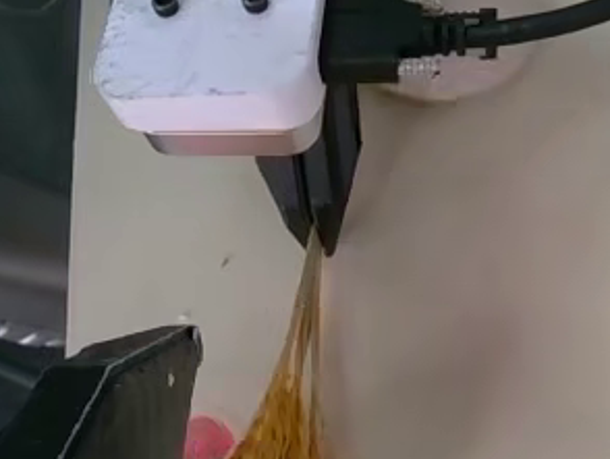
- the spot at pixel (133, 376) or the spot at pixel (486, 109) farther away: the spot at pixel (486, 109)
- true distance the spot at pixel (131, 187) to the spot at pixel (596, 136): 18.1 cm
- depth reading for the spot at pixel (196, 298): 28.8 cm
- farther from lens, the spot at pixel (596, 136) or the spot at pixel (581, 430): the spot at pixel (596, 136)
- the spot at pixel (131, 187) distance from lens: 31.8 cm
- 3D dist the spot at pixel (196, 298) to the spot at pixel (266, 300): 2.5 cm
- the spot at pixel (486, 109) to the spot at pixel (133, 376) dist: 26.9 cm
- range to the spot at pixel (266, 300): 28.6 cm
